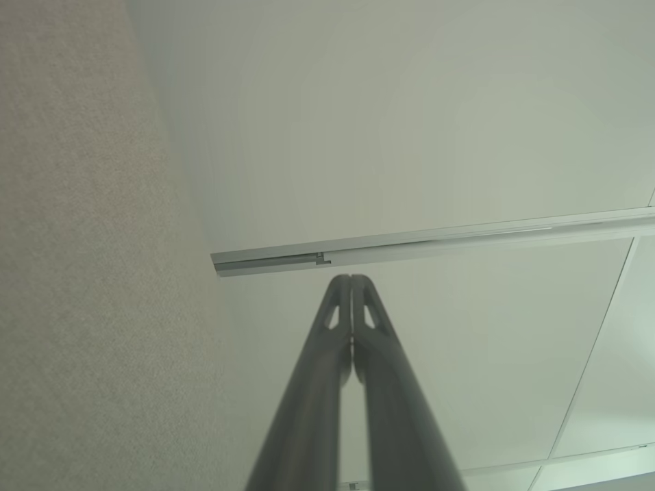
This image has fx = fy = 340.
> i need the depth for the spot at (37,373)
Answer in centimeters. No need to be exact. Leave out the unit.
17
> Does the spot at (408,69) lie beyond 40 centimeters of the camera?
Yes
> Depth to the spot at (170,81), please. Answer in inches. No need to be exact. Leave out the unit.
23
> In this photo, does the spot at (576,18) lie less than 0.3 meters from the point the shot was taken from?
No
